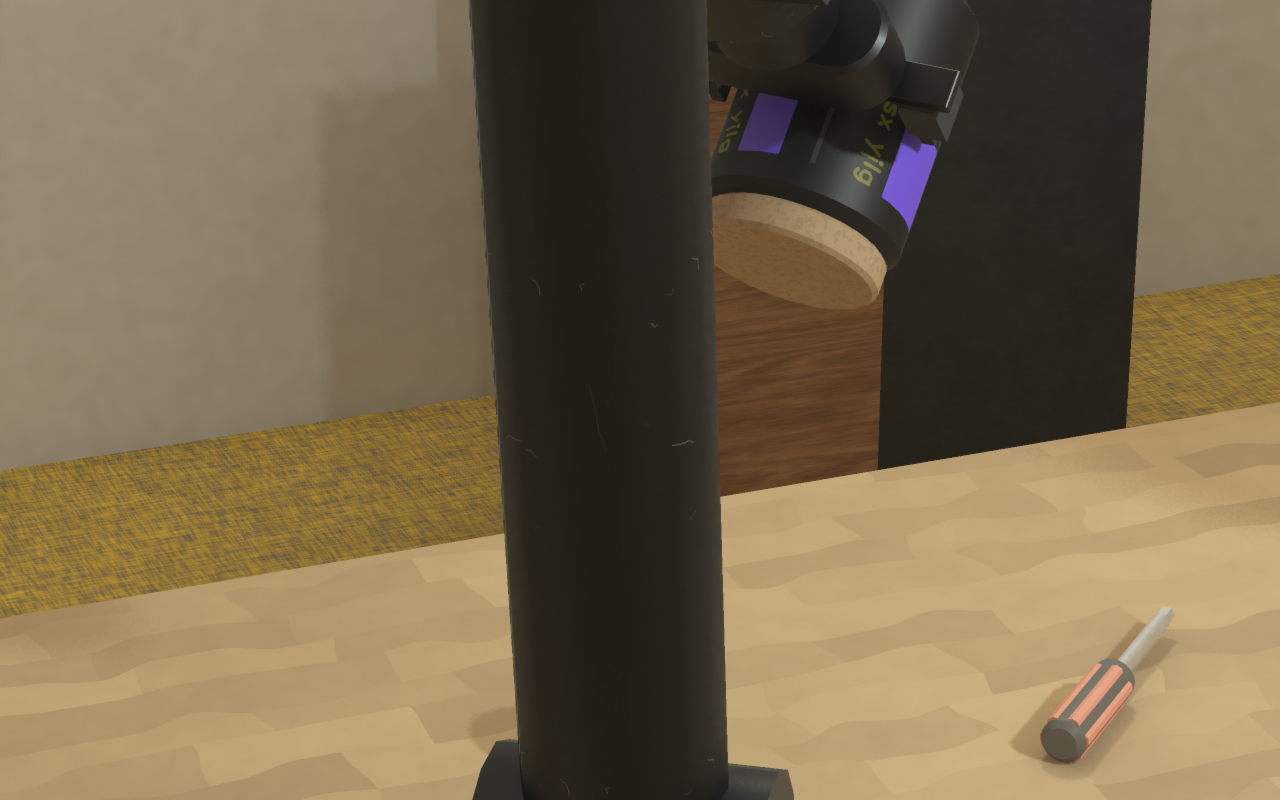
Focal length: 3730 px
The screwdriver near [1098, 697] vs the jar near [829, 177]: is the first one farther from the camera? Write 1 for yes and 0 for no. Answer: 1
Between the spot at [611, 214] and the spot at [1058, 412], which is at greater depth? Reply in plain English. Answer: I'd go with the spot at [1058, 412].
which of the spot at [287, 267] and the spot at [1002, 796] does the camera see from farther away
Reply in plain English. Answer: The spot at [287, 267] is deeper.
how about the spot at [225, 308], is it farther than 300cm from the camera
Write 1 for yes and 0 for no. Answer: 1
